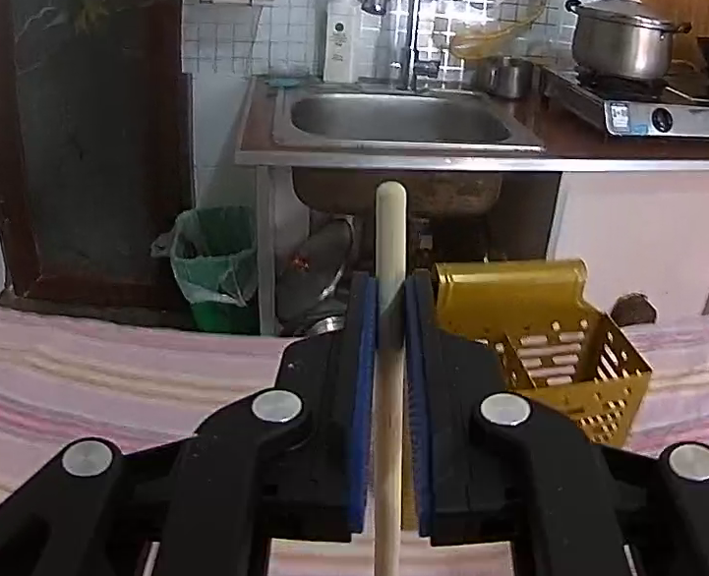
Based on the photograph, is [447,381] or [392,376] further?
[392,376]

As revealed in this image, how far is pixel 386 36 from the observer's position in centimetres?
142.5

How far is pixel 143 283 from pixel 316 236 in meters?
0.628

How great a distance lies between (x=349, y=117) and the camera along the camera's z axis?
4.117 feet

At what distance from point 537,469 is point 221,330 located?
142.5cm

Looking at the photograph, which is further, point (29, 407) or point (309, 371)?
point (29, 407)

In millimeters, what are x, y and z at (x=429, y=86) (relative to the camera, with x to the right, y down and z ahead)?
(188, -506, 1462)

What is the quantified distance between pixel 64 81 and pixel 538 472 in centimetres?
173.3

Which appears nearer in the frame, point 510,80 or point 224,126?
point 510,80

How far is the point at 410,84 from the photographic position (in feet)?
4.719

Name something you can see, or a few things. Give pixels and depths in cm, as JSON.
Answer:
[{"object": "wooden stick", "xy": [388, 458], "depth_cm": 12.6}]

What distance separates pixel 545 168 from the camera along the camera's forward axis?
1.084m

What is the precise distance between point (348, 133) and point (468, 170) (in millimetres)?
249

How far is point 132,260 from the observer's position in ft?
5.886

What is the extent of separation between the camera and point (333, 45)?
1.421m

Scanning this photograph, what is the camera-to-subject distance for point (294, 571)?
14.43 inches

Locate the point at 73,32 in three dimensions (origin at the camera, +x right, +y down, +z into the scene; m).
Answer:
(-0.776, -0.644, 1.411)

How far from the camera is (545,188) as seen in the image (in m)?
1.183
